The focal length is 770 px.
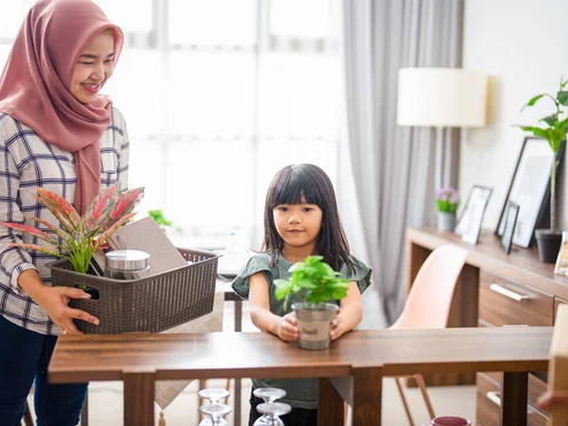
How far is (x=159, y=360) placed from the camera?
4.46 ft

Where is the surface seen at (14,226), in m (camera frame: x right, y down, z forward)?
(-0.55, 0.03, 1.54)

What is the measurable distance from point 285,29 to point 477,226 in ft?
5.17

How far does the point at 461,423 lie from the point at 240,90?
9.67 feet

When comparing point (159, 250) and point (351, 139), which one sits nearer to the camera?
point (159, 250)

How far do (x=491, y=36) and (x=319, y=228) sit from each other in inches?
93.5

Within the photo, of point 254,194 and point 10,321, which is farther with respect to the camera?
point 254,194

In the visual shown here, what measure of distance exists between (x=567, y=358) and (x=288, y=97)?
327 centimetres

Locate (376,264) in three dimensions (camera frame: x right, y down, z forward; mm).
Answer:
(518, 288, 4339)

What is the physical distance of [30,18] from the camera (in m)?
1.87

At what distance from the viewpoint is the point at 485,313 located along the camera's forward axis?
3.04m

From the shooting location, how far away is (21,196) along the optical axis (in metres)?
1.72

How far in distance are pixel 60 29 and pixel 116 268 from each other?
0.65m

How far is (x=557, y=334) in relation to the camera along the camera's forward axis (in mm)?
1162

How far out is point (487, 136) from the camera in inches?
156

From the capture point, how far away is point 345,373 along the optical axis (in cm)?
136

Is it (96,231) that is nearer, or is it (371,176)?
(96,231)

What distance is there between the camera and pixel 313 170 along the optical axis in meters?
1.92

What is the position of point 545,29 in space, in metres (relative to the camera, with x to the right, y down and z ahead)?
(1.13, -0.79, 3.34)

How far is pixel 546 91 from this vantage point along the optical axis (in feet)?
10.9

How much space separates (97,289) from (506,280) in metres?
1.83
